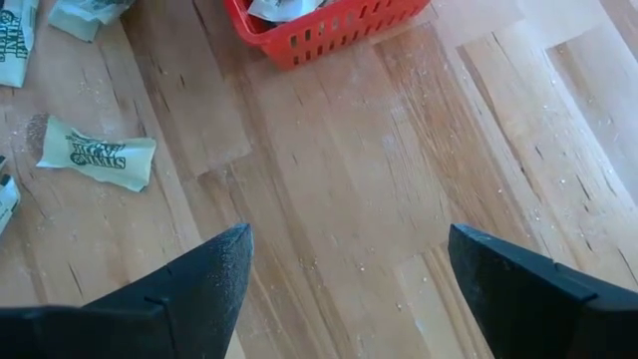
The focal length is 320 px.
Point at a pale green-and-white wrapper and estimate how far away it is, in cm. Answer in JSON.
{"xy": [114, 163], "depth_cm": 17.6}
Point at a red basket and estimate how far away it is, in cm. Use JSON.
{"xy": [304, 39], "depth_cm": 15.2}
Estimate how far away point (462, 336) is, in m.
0.164
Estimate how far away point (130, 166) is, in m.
0.176
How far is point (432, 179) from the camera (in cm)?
17.7
